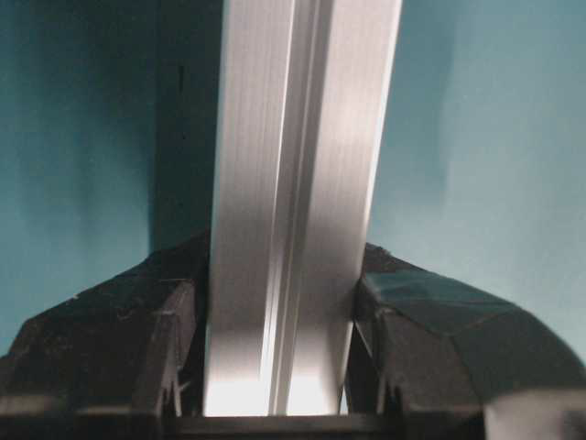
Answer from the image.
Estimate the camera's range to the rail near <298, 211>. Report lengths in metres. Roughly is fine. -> Approx. 0.11 m.
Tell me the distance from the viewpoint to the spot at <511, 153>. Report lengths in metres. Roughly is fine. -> Approx. 0.15 m.
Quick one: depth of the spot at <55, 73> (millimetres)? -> Approx. 137 mm.
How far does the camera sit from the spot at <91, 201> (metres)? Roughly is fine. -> Approx. 0.15 m.
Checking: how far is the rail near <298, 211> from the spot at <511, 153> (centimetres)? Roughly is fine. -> Approx. 7 cm.
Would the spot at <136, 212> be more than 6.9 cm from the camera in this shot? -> Yes.
